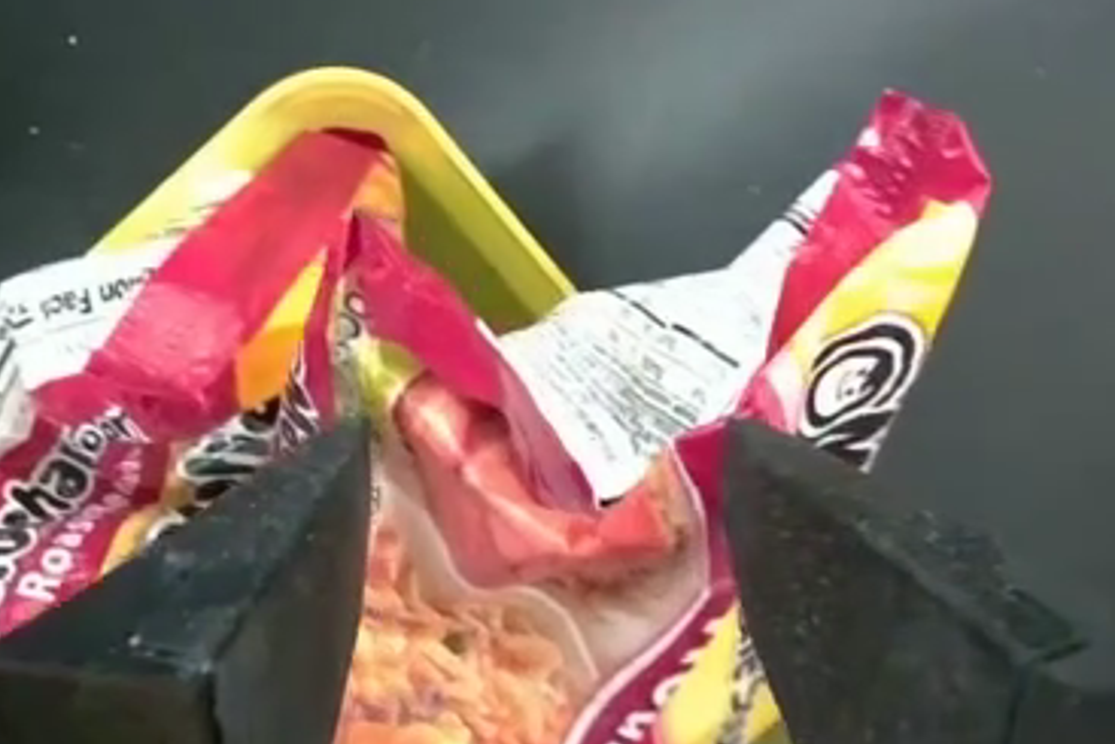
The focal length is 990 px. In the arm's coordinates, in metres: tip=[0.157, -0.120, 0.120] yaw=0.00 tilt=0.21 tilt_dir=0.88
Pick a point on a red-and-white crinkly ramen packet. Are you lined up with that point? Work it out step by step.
Red-and-white crinkly ramen packet: pixel (697, 390)
Spot straight below the gripper: (535, 438)
Gap right in the image ≈ 0.020 m
Gap up in the image ≈ 0.005 m
Image right, in the arm's axes = (cos(yaw), sin(yaw)) = (cos(0.00), sin(0.00)) = (1.000, 0.000)
Image up, in the arm's axes = (-sin(yaw), cos(yaw)) = (0.000, 1.000)
Move = gap right · image right + gap up · image up = 0.020 · (1.000, 0.000) + 0.005 · (0.000, 1.000) = (0.020, 0.005) m
New position = tip + move = (0.157, -0.120) + (0.020, 0.005) = (0.177, -0.115) m
Distance to move = √(0.020² + 0.005²) = 0.021 m
Lined up (within 0.02 m)? 0.021 ≥ 0.02, so no
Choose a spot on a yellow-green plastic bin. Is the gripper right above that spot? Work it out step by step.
Yellow-green plastic bin: pixel (448, 192)
Spot straight below the gripper: (535, 438)
Gap right in the image ≈ -0.004 m
Gap up in the image ≈ 0.024 m
Image right, in the arm's axes = (cos(yaw), sin(yaw)) = (cos(0.00), sin(0.00)) = (1.000, 0.000)
Image up, in the arm's axes = (-sin(yaw), cos(yaw)) = (0.000, 1.000)
Move = gap right · image right + gap up · image up = -0.004 · (1.000, 0.000) + 0.024 · (0.000, 1.000) = (-0.004, 0.024) m
New position = tip + move = (0.157, -0.120) + (-0.004, 0.024) = (0.153, -0.096) m
Distance to move = √((-0.004)² + 0.024²) = 0.024 m
Lined up (within 0.02 m)? 0.024 ≥ 0.02, so no
